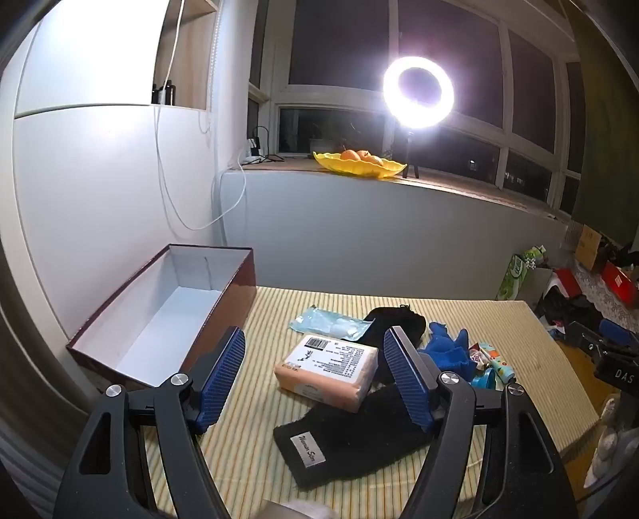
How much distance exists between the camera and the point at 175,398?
0.202 feet

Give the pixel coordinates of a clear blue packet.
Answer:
(328, 323)

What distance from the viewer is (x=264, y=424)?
0.245 m

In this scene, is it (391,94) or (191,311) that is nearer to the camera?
(191,311)

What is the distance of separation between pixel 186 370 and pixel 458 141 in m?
1.740

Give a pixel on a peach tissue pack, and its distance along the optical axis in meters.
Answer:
(326, 371), 0.269 meters

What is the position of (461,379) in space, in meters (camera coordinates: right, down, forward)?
(0.052, 0.041, 0.070)

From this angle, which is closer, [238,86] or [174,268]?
[174,268]

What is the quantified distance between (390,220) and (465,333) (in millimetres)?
490

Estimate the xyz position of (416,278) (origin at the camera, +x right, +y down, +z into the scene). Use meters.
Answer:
(0.367, 0.046, 0.843)

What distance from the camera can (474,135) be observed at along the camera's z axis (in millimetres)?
1197

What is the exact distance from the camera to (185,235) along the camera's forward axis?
1.845 feet

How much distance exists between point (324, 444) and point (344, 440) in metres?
0.022

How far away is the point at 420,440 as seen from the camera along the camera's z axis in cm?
21.7

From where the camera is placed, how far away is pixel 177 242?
531 mm

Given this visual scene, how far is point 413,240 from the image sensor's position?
77.6 cm

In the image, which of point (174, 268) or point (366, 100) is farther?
point (366, 100)

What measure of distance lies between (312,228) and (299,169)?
0.627 feet

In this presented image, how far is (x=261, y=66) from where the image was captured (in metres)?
1.037

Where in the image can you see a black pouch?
[395,319]

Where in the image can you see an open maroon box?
(160, 319)

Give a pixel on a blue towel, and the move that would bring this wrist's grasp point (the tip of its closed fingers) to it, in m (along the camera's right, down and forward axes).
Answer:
(447, 351), offset (0.195, 0.091, 0.178)

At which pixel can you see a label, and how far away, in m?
(307, 450), 0.200 m
